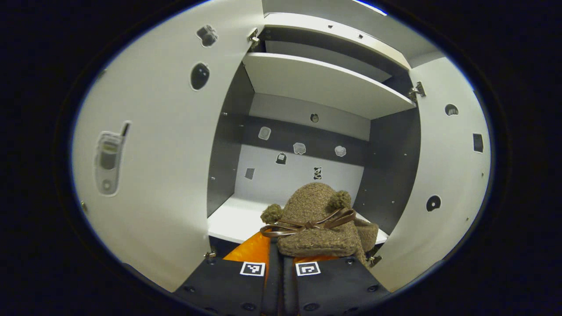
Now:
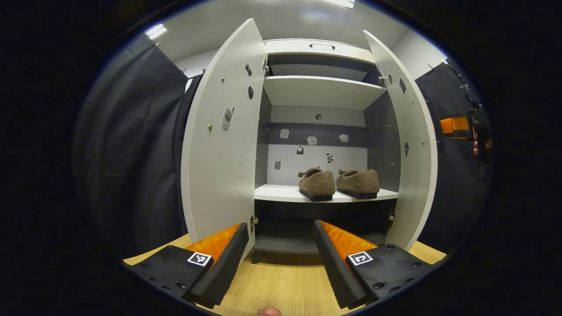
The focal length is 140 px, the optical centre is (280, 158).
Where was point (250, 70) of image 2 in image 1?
[210, 36]
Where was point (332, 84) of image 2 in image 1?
[348, 80]
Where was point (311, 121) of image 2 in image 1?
[304, 122]
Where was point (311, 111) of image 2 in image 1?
[306, 109]
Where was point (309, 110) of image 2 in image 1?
[304, 106]
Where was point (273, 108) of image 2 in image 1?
[256, 96]
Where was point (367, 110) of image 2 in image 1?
[377, 121]
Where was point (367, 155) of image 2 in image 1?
[362, 175]
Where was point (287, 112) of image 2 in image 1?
[274, 104]
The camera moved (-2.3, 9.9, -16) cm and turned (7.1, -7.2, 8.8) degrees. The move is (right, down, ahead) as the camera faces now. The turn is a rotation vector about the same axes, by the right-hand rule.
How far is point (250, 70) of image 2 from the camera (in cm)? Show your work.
Same point in image 1: (210, 36)
Lens distortion: too large to triangulate
Depth by eye: about 28.8 cm
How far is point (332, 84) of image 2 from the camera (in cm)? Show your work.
Same point in image 1: (348, 80)
Lens distortion: too large to triangulate
Depth by eye: about 44.0 cm
